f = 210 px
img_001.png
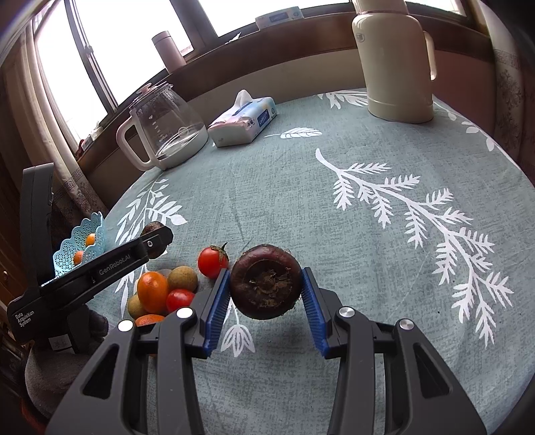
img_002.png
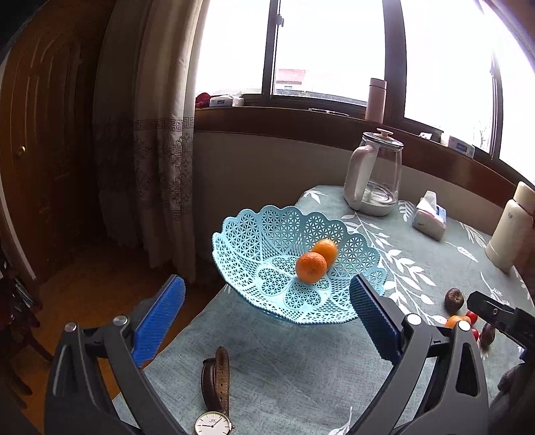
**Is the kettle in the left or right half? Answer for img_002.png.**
right

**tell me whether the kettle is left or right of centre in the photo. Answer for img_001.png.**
left

